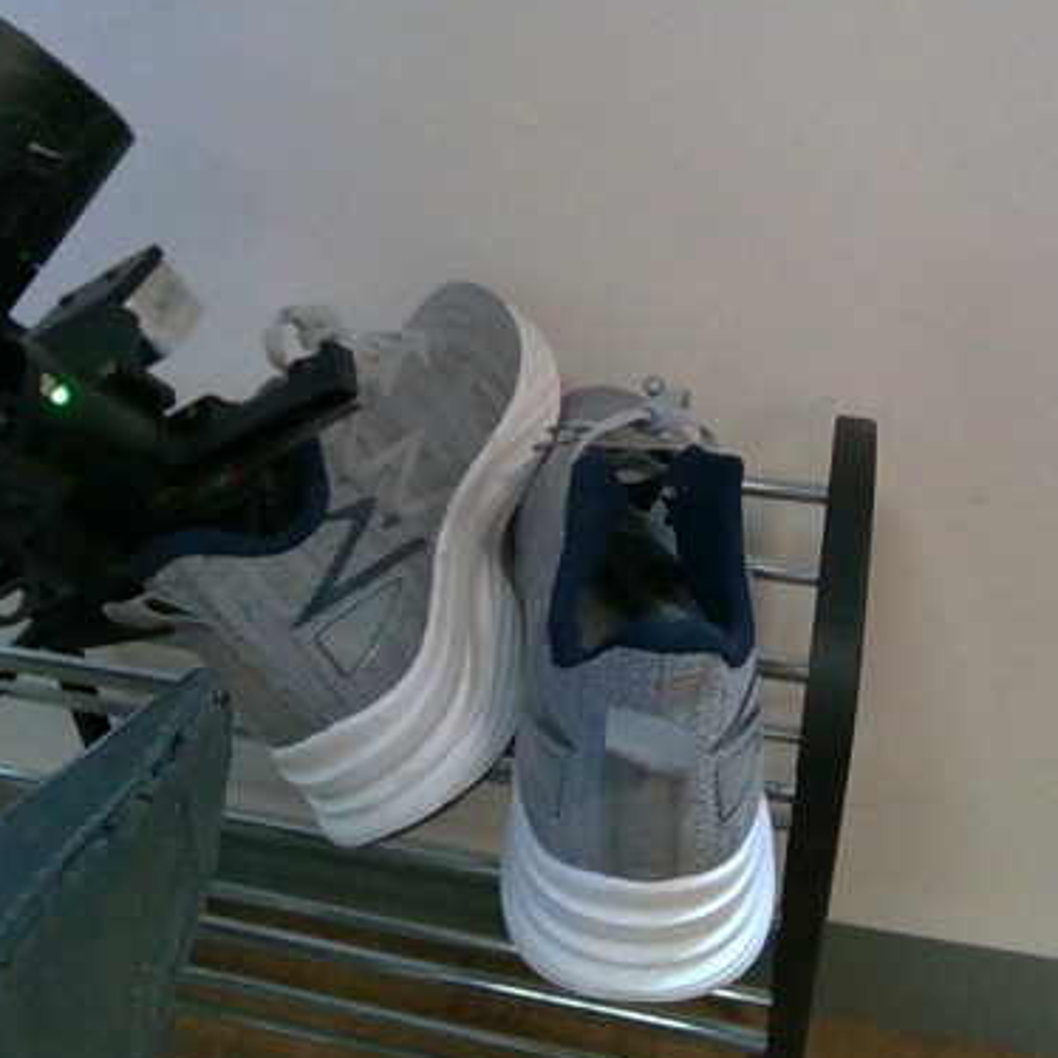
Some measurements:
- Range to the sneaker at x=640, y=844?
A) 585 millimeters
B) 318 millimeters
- B) 318 millimeters
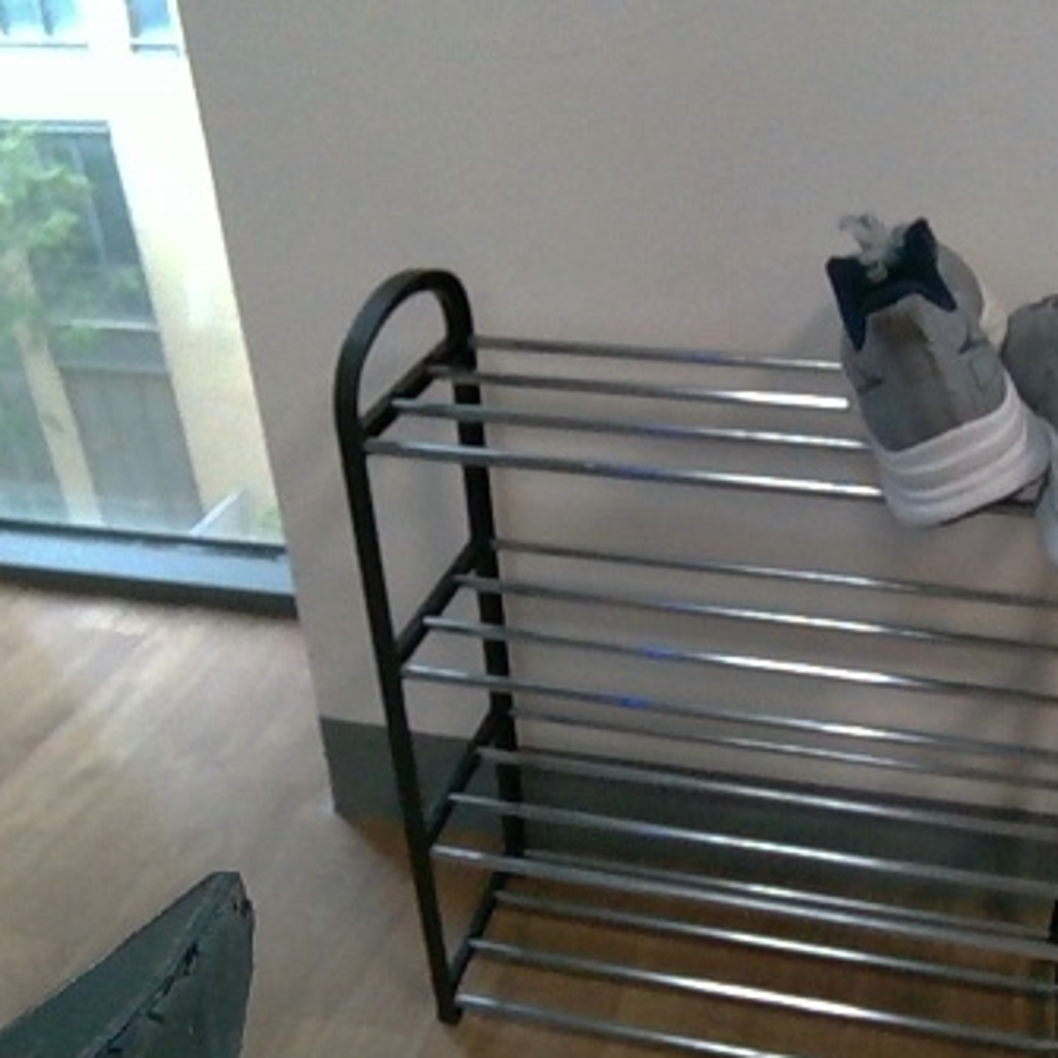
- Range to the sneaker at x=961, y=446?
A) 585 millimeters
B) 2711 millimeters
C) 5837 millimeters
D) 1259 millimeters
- A) 585 millimeters
